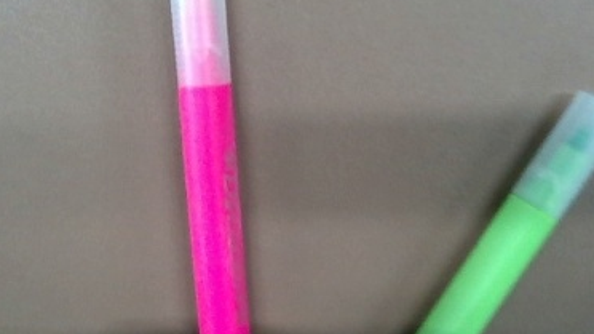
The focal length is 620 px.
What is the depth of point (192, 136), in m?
0.175
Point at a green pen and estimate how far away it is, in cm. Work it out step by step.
Location: (494, 280)
Opposite edges: (479, 238), (525, 270)
Span in the image = √((525 - 479)² + (270 - 238)²) = 56 px
Actual span ≈ 1.5 cm
Distance = focal length · actual span / span in the image = 620 · 1.5 / 56 = 16.6 cm
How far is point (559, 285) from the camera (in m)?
0.191
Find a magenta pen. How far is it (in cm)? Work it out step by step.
Location: (214, 178)
Opposite edges: (184, 179), (239, 175)
Span in the image = √((239 - 184)² + (179 - 175)²) = 55 px
Actual span ≈ 1.6 cm
Distance = focal length · actual span / span in the image = 620 · 1.6 / 55 = 18.0 cm
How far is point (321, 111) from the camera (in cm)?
18.3
